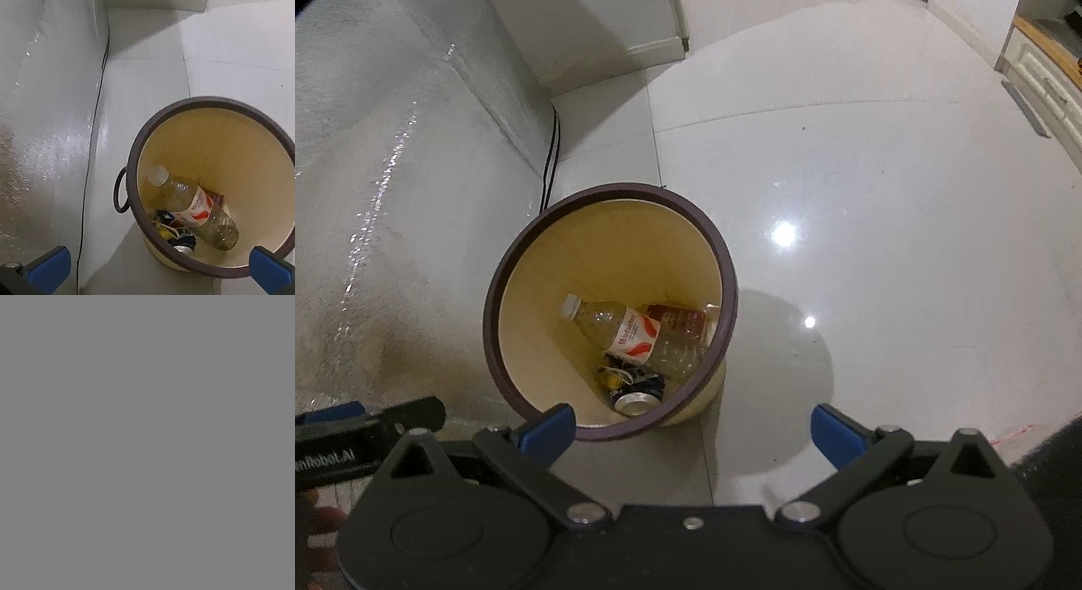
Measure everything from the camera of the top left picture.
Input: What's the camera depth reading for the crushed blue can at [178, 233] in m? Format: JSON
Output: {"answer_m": 0.483}
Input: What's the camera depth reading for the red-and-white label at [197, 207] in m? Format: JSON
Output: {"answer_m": 0.435}
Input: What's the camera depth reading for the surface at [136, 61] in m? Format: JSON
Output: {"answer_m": 0.766}
